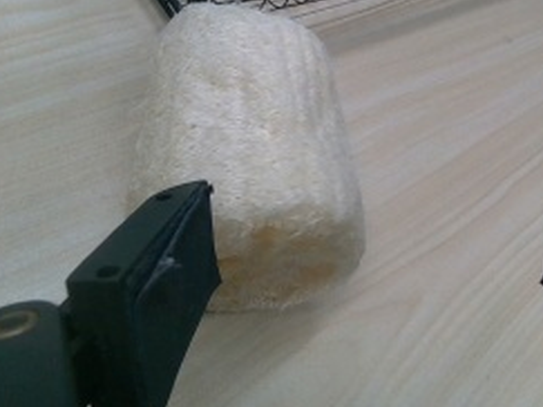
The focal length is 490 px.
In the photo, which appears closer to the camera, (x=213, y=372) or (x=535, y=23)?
(x=213, y=372)

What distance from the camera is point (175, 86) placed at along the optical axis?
132 mm

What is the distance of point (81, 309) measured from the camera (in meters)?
0.067

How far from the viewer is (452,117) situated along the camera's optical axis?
0.752ft

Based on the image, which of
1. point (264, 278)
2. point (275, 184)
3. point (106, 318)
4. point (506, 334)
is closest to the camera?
point (106, 318)

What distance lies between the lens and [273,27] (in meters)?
0.144

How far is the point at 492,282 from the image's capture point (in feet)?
0.636

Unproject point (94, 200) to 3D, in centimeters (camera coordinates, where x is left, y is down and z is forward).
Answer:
(5.7, -0.1, 16.7)

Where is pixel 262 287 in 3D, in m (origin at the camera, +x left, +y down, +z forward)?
(0.002, 0.023, 0.139)

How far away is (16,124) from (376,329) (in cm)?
14.1

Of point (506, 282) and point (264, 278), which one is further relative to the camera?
point (506, 282)

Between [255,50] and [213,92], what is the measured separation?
0.74 inches

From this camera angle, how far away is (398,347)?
17.1 centimetres

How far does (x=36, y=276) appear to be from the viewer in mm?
153

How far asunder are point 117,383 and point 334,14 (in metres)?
0.213

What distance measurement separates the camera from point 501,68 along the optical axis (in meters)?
0.258

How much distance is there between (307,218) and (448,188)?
0.392ft

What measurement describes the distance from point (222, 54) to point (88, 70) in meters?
0.076

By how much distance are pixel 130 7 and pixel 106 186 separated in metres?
0.082

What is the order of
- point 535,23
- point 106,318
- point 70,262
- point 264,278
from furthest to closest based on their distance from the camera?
point 535,23
point 70,262
point 264,278
point 106,318

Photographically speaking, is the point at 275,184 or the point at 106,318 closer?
the point at 106,318

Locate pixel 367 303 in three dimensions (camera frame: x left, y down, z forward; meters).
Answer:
(-0.035, 0.036, 0.176)

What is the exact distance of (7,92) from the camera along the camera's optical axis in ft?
0.574
